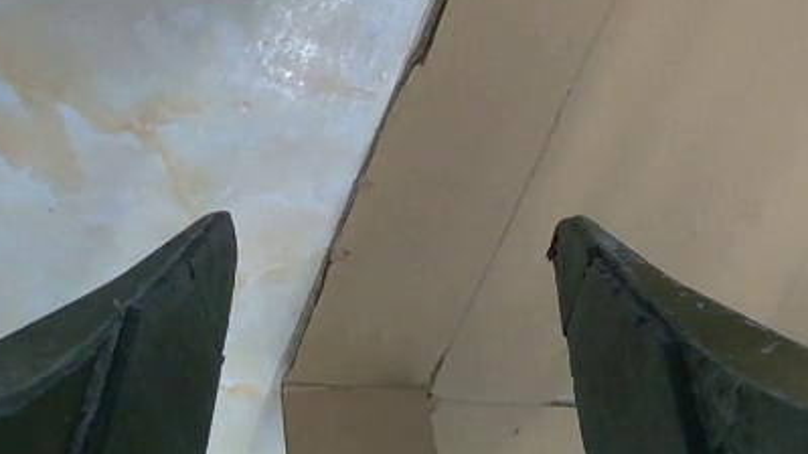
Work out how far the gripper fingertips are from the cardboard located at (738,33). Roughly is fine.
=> 18 cm.
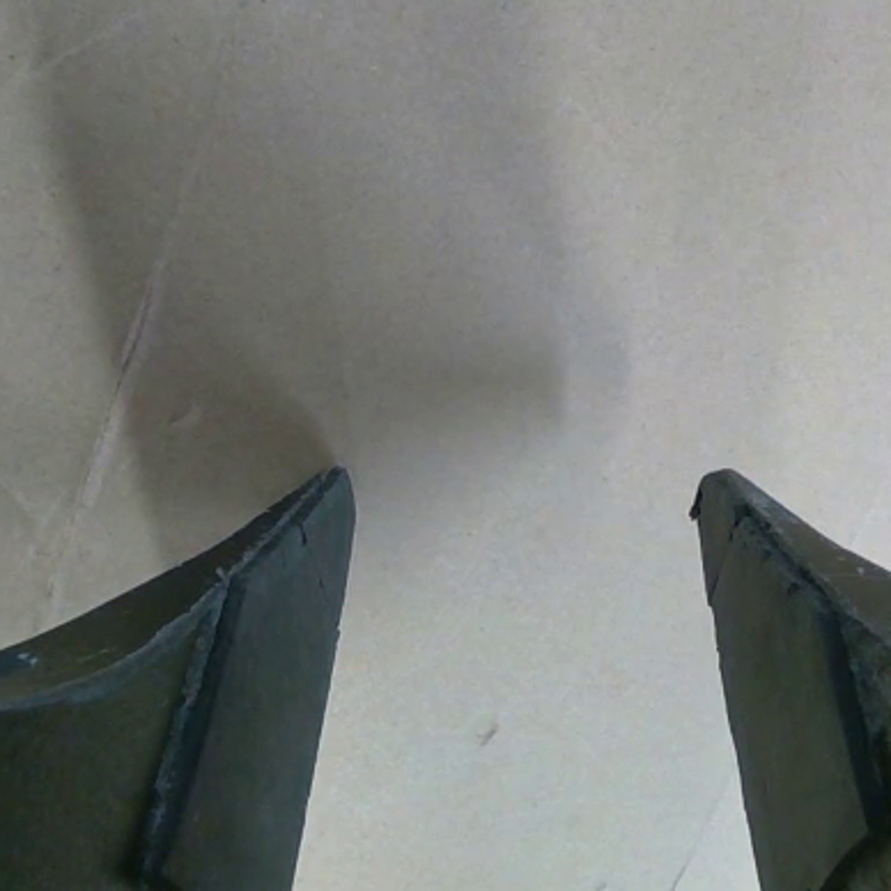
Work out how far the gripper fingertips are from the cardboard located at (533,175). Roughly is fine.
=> 5 cm.
